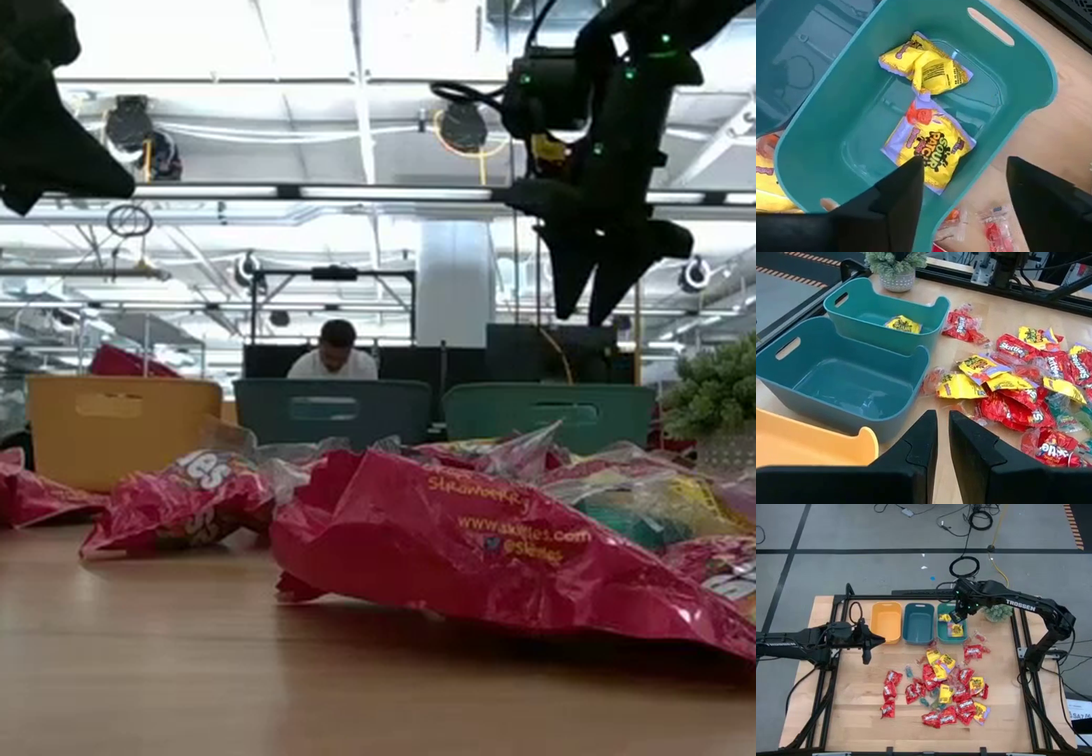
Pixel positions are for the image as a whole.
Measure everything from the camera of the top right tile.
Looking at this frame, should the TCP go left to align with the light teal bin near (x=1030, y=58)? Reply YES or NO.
NO
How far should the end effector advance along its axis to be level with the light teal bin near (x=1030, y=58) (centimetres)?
9.2 centimetres
